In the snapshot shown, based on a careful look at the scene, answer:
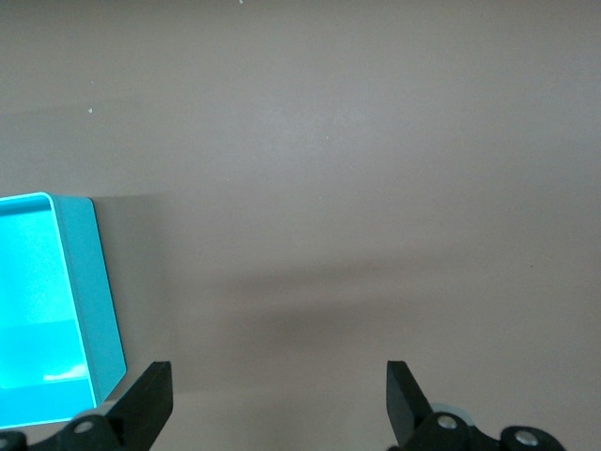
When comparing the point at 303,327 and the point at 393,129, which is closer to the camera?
the point at 393,129

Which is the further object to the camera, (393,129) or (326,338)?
(326,338)

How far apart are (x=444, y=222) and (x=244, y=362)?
387 mm

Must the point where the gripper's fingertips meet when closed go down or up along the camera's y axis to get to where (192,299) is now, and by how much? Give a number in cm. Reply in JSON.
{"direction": "down", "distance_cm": 4.9}

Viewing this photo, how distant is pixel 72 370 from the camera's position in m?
0.595

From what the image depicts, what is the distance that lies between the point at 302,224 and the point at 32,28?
0.503 meters

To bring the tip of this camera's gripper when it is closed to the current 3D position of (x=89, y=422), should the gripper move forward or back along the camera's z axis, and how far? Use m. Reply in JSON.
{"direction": "back", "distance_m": 0.060}

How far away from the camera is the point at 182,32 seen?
0.538 meters

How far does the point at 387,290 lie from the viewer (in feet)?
1.869

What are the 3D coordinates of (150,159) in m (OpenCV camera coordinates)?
(-0.236, -0.109, 0.561)

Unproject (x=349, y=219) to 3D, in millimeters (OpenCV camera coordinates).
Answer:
(71, -16, 560)

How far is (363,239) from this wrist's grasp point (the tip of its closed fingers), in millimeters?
414

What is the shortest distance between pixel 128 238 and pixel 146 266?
0.053 metres

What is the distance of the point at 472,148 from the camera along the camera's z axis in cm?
54.2

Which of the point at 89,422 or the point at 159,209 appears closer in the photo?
the point at 89,422

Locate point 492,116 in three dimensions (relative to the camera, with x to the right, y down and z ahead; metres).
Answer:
(0.281, -0.167, 0.536)

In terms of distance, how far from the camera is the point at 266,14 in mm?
531

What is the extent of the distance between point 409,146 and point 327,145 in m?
0.124

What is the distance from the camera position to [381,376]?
58.5cm

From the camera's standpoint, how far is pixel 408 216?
55.6cm

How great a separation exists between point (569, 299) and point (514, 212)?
0.164 m

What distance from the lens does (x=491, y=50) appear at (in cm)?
52.6

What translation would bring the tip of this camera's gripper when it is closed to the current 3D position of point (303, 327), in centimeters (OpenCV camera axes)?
(1.1, 9.4, 41.6)

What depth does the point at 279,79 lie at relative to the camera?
54.1 centimetres

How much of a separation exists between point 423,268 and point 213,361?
367mm
